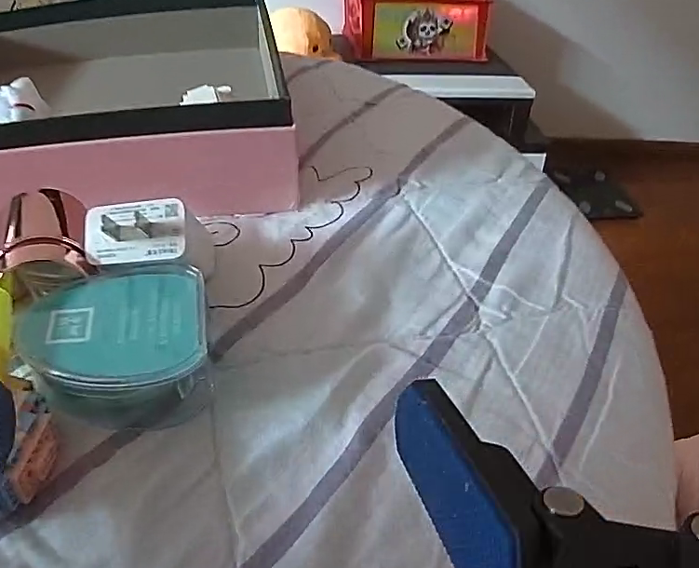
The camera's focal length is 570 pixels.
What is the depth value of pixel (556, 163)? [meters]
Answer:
1.732 m.
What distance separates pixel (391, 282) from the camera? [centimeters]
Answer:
24.3 cm.
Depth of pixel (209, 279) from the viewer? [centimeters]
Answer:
23.9 cm.
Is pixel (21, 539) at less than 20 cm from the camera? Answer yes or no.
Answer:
Yes.
